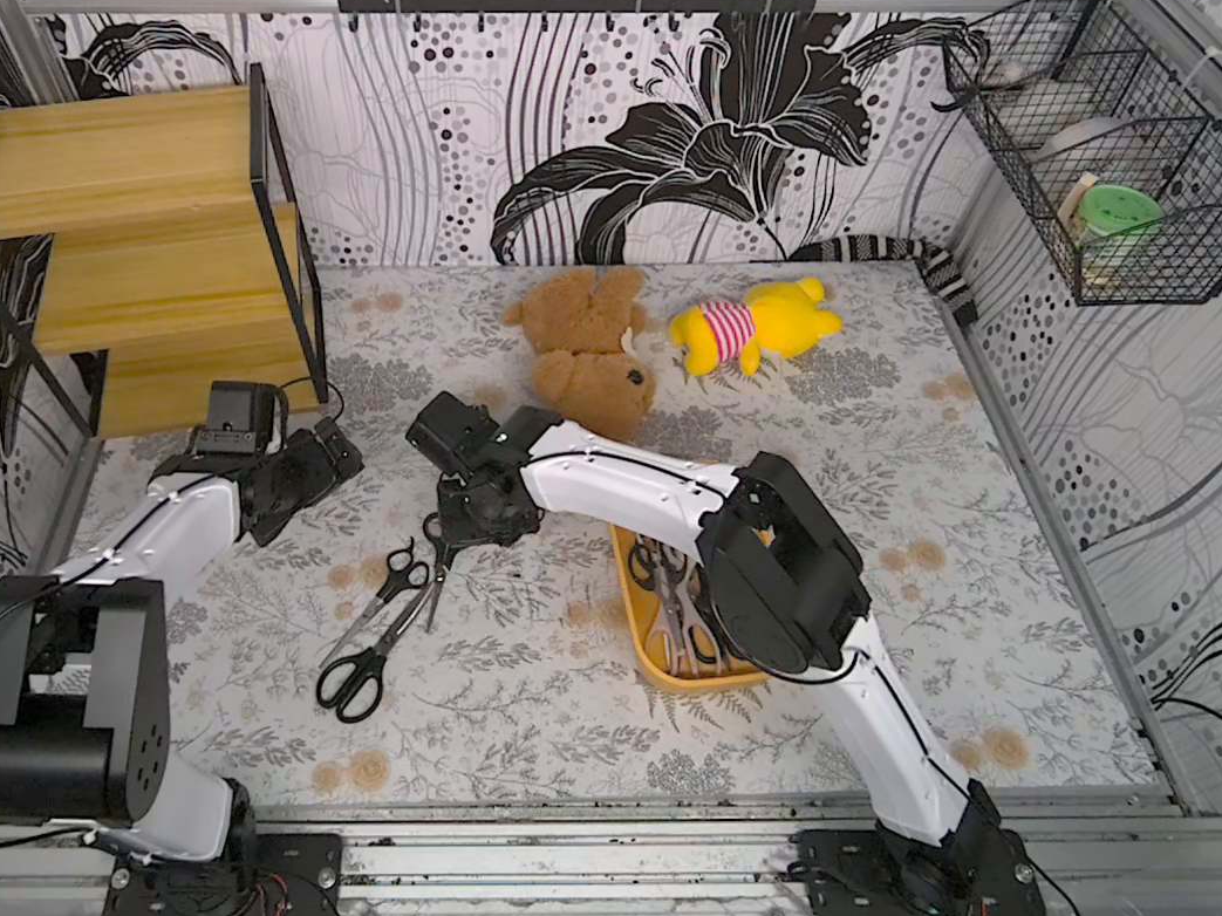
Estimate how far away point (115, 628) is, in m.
0.458
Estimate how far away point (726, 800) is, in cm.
81.7
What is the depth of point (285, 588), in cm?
93.5
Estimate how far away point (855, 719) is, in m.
0.602
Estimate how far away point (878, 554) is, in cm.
95.4
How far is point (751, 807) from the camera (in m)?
0.812
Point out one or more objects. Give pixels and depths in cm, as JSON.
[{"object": "yellow plush toy", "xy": [705, 336], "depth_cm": 107.3}, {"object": "wooden shelf black frame", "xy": [177, 291], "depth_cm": 98.8}]
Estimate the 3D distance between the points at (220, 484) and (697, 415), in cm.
62.7
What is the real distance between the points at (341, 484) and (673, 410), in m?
0.448
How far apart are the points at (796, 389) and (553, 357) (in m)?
0.332
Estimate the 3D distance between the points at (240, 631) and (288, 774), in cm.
15.6
